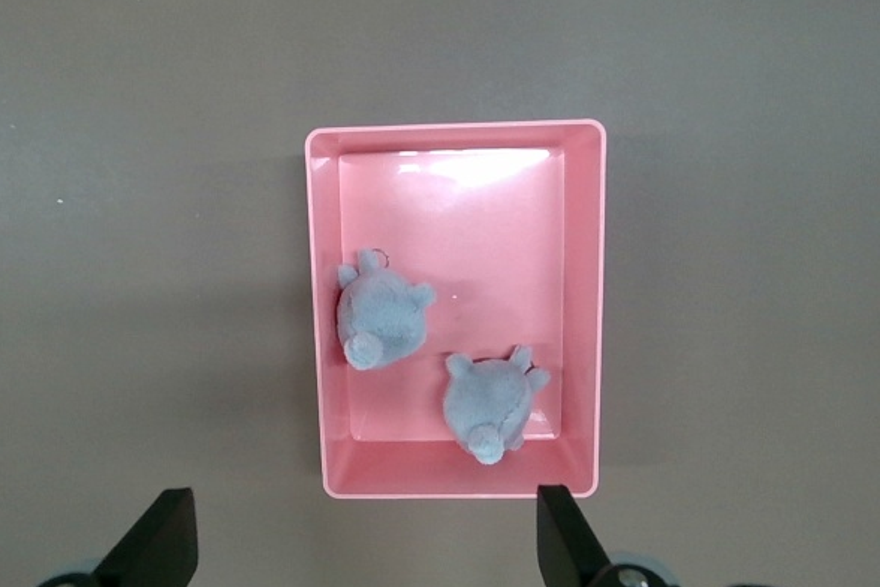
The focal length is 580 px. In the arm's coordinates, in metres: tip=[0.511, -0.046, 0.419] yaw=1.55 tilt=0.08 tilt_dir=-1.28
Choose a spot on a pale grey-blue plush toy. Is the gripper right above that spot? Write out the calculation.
Pale grey-blue plush toy: at (488, 396)
Going straight down, the gripper lands at: (418, 295)
Offset right in the picture ≈ 0.064 m
Offset up in the picture ≈ -0.092 m
Picture right, in the arm's axes = (cos(yaw), sin(yaw)) = (cos(1.55), sin(1.55)) = (0.021, 1.000)
Picture up, in the arm's axes = (-sin(yaw), cos(yaw)) = (-1.000, 0.021)
Move = offset right · picture right + offset up · picture up = 0.064 · (0.021, 1.000) + (-0.092) · (-1.000, 0.021) = (0.093, 0.062) m
Goal = tip + move = (0.511, -0.046) + (0.093, 0.062) = (0.604, 0.016) m
Length of the move = √(0.093² + 0.062²) = 0.112 m
Lined up (within 0.02 m)? 0.112 ≥ 0.02, so no
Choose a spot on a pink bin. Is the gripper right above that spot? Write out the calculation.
Pink bin: at (485, 211)
Going straight down, the gripper lands at: (418, 295)
Offset right in the picture ≈ 0.064 m
Offset up in the picture ≈ 0.073 m
Picture right, in the arm's axes = (cos(yaw), sin(yaw)) = (cos(1.55), sin(1.55)) = (0.021, 1.000)
Picture up, in the arm's axes = (-sin(yaw), cos(yaw)) = (-1.000, 0.021)
Move = offset right · picture right + offset up · picture up = 0.064 · (0.021, 1.000) + 0.073 · (-1.000, 0.021) = (-0.072, 0.066) m
Goal = tip + move = (0.511, -0.046) + (-0.072, 0.066) = (0.439, 0.020) m
Length of the move = √((-0.072)² + 0.066²) = 0.098 m
Lined up (within 0.02 m)? 0.098 ≥ 0.02, so no
